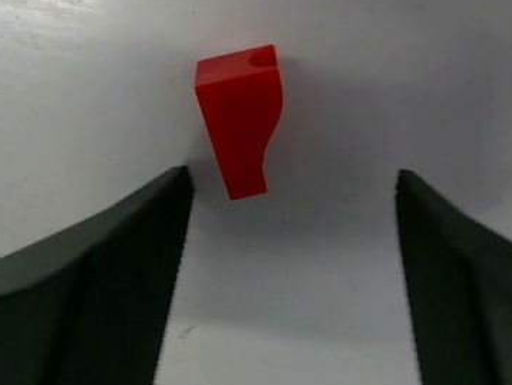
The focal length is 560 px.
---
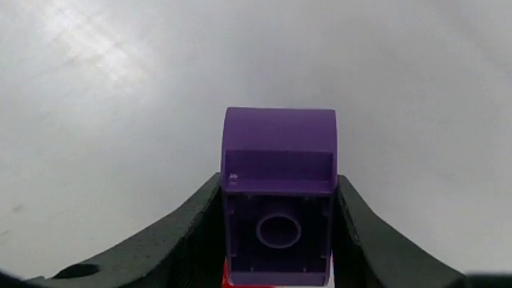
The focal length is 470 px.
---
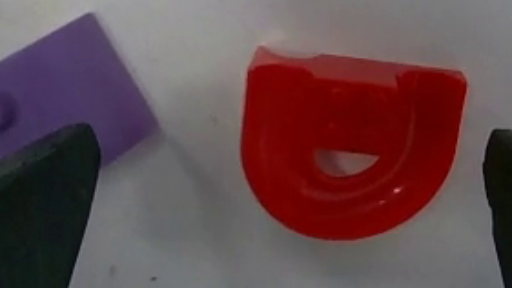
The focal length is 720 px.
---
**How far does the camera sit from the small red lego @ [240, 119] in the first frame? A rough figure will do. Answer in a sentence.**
The camera sees the small red lego @ [240, 119] in the first frame at a depth of 0.13 metres.

